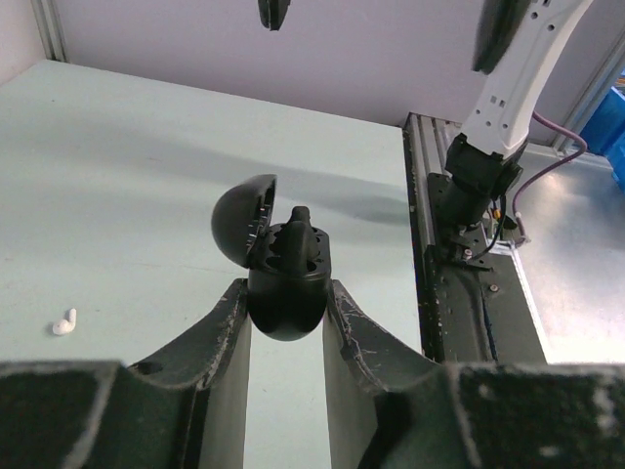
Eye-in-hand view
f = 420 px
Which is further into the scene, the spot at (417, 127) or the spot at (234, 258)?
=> The spot at (417, 127), it's more distant.
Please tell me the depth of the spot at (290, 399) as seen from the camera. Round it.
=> 39 centimetres.
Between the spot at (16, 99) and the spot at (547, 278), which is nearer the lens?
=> The spot at (547, 278) is nearer the lens.
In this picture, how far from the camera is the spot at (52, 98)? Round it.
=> The depth is 69 centimetres.
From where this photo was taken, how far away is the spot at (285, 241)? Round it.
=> I'd say 12 centimetres.
